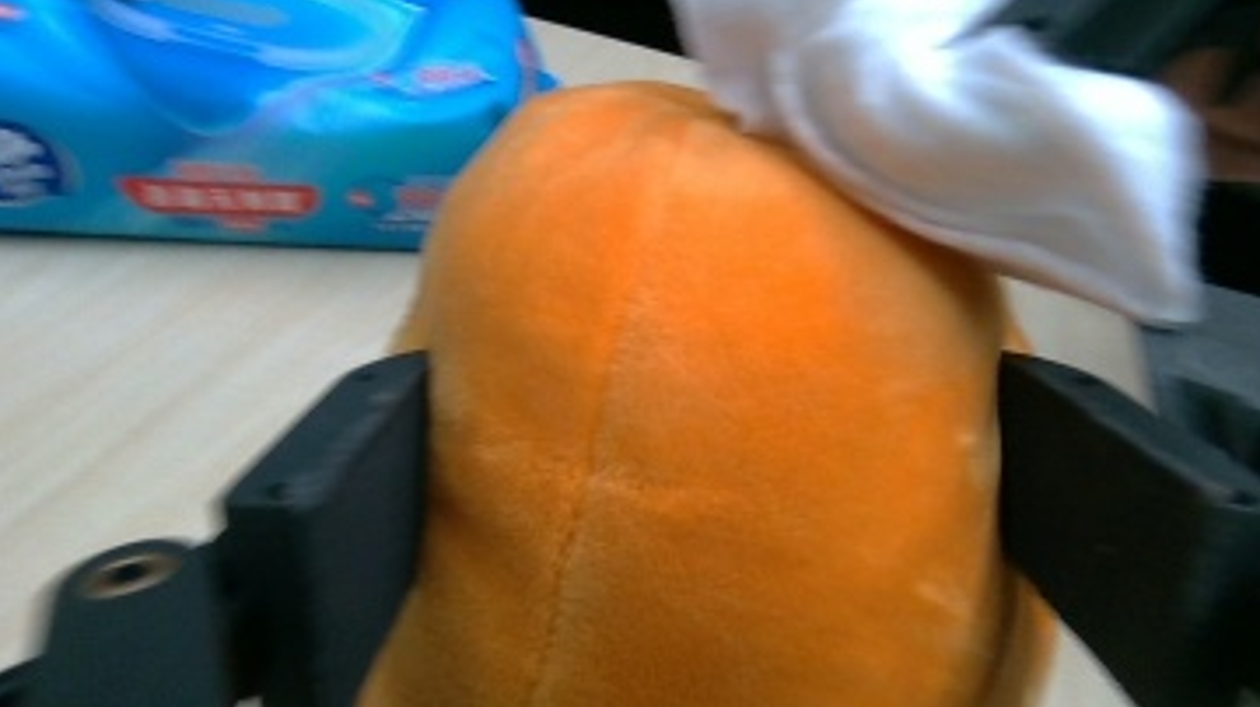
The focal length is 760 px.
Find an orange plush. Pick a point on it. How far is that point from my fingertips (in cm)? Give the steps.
Where the fingertips would meet: pixel (708, 397), depth ≈ 11.4 cm
Orange plush: pixel (719, 589), depth ≈ 7.6 cm
Ahead = object depth - fingertip depth = 7.6 - 11.4 = -3.8 cm
Right of the fingertips ≈ -0.2 cm
Down from the fingertips ≈ 1.7 cm
Straight-line distance = √(ahead² + right² + down²) = √((-3.8)² + (-0.2)² + 1.7²) = 4.2 cm
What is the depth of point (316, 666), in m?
0.063
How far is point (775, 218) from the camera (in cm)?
7.7
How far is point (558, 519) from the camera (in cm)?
7.7
